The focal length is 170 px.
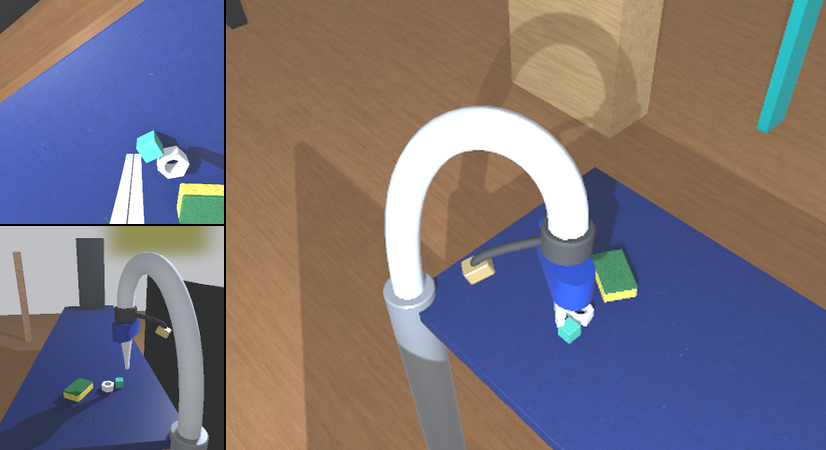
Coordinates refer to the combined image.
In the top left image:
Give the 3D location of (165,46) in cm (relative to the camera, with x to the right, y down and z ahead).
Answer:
(6.1, -7.4, 18.4)

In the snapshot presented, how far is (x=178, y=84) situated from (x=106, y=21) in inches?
29.24

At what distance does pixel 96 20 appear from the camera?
825mm

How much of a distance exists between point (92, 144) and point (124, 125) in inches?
2.30

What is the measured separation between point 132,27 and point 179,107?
112 mm

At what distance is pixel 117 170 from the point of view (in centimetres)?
26.7

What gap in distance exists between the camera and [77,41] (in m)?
0.880

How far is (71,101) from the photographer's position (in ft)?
0.765

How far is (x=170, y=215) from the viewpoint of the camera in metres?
0.288

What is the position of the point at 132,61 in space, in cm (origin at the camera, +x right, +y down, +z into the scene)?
(2.5, -6.0, 19.8)

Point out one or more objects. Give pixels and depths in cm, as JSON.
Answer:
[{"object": "sponge", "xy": [210, 203], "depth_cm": 22.8}, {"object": "nut", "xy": [174, 167], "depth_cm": 23.7}, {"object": "block", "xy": [150, 147], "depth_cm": 20.9}]

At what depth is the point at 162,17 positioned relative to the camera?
0.174m

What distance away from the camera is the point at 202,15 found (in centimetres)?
16.5

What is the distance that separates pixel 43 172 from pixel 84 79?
172 millimetres

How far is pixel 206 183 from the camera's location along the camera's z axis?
0.248m
